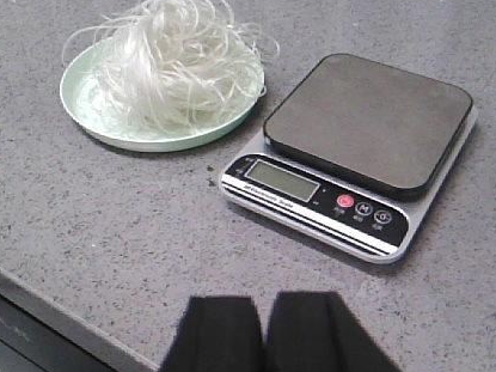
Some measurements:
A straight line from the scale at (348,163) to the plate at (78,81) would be 10.6 in long.
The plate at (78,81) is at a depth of 21.6 in.
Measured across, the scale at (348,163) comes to 5.5 in.
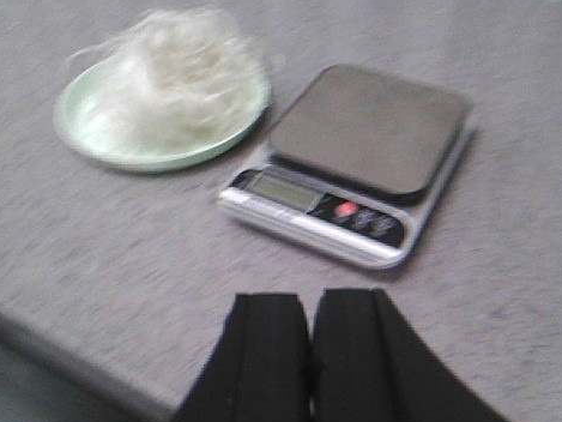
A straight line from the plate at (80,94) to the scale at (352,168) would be 10.8 in long.
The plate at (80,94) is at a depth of 21.7 in.
